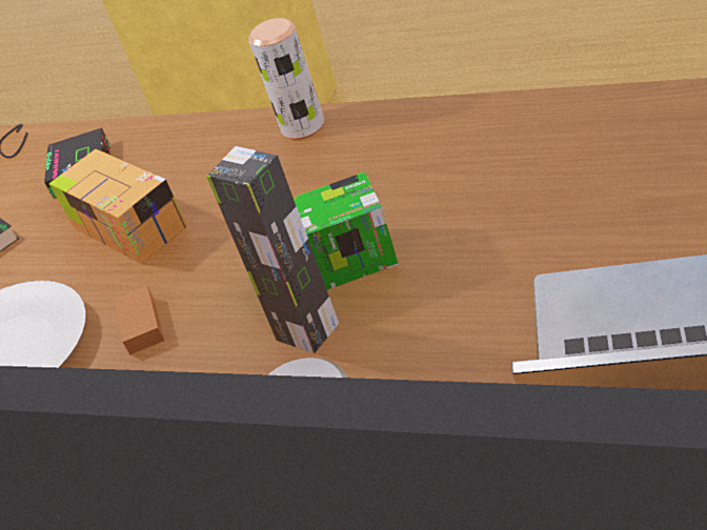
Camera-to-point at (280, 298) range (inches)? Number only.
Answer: 35.6
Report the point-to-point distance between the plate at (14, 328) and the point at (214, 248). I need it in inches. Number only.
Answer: 8.8
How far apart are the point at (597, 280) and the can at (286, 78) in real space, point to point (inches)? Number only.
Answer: 17.1
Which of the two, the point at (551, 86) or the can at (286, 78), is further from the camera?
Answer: point at (551, 86)
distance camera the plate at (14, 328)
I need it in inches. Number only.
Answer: 42.1
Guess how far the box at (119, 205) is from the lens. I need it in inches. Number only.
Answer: 42.3
